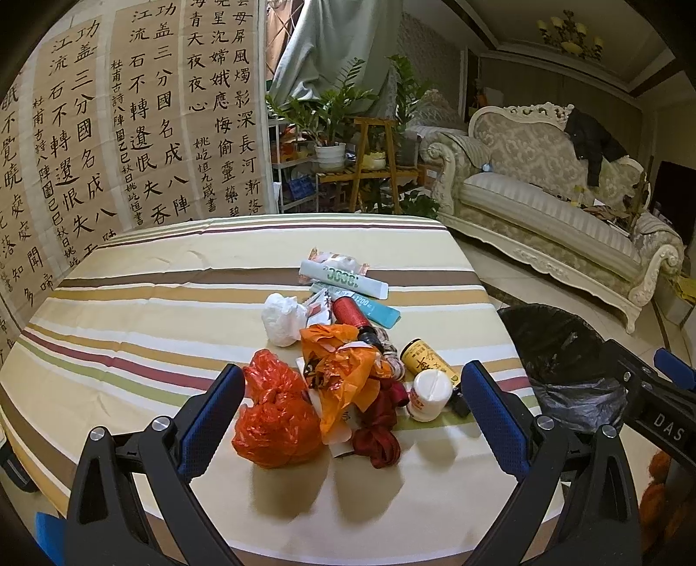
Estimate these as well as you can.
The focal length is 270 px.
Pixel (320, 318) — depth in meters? Around 0.22 m
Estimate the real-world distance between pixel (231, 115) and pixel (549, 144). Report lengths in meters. Around 2.05 m
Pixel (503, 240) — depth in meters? Around 1.41 m
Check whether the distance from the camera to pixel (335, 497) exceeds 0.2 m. No
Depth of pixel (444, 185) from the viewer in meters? Around 1.51 m
